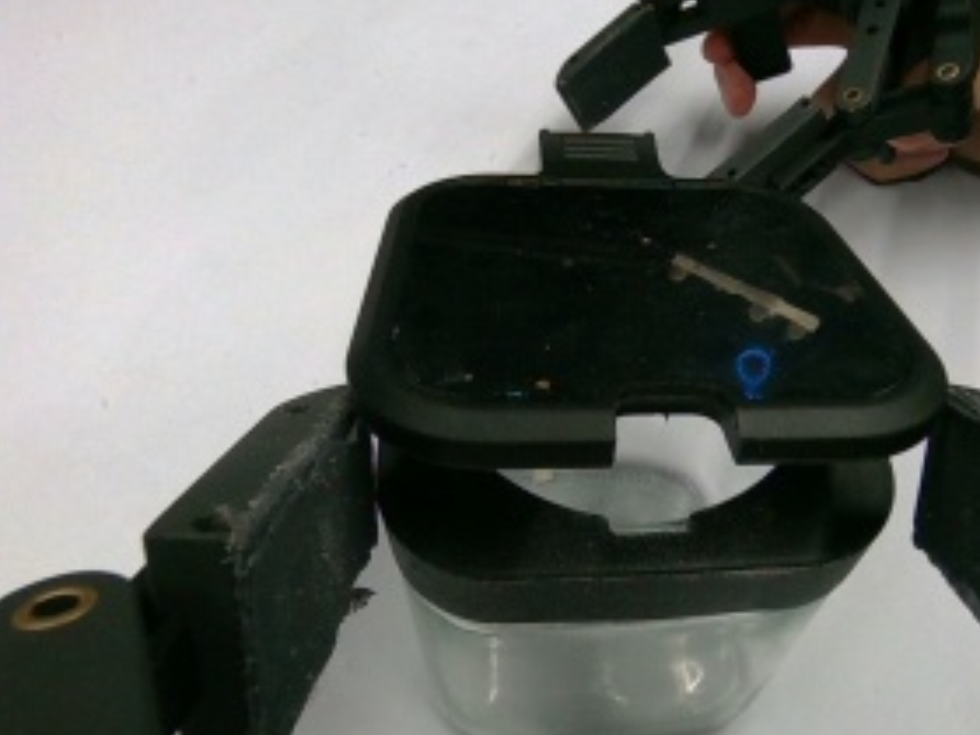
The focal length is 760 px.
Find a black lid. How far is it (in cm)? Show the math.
Position in the image: (593, 292)
Endpoints: (364, 305), (885, 292)
Apparent span = √((885 - 364)² + (305 - 292)²) = 521 px
Actual span ≈ 6.5 cm
Distance = focal length × actual span / apparent span = 760 × 6.5 / 521 = 9.5 cm
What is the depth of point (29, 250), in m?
0.245
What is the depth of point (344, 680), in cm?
16.4
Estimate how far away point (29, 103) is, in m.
0.298
